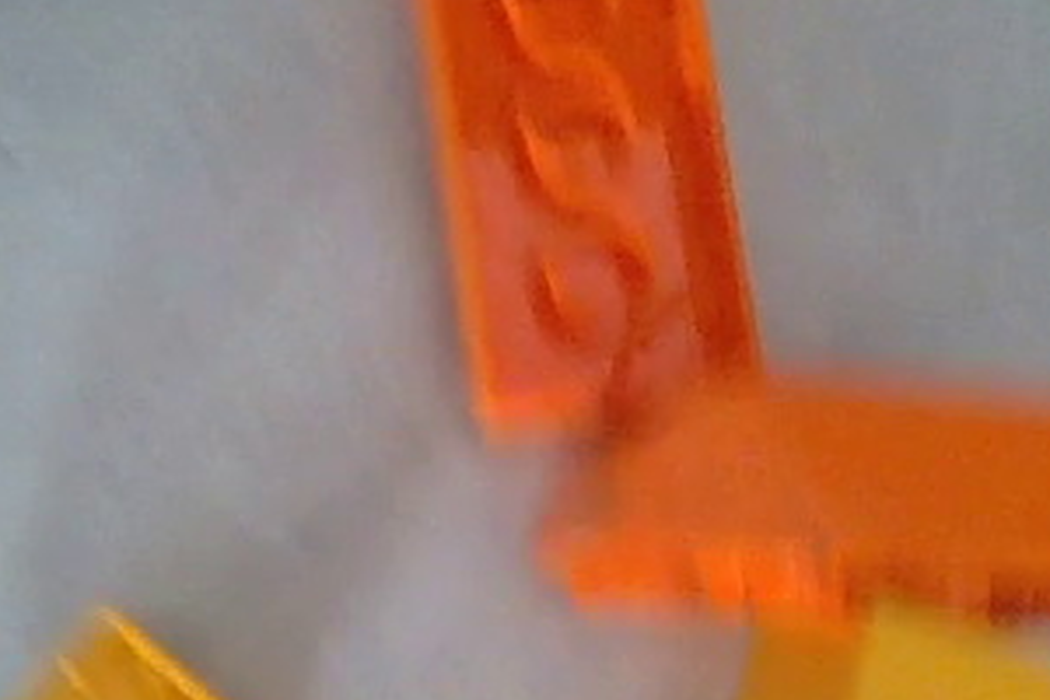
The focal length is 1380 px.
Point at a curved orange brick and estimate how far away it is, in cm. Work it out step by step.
Position in the image: (785, 498)
Edge pixels: (862, 383), (862, 603)
Size in pixels = 603 - 383 = 220 px
Real size ≈ 2.2 cm
Depth = focal length · real size / size in pixels = 1380 · 2.2 / 220 = 13.8 cm
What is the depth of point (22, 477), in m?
0.153
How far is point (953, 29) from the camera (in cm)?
17.4
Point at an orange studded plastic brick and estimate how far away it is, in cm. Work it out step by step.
Position in the image: (561, 1)
Edge pixels: (441, 145), (714, 107)
Size in pixels = √((714 - 441)² + (145 - 107)²) = 276 px
Real size ≈ 3.2 cm
Depth = focal length · real size / size in pixels = 1380 · 3.2 / 276 = 16.0 cm
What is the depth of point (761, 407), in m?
0.135
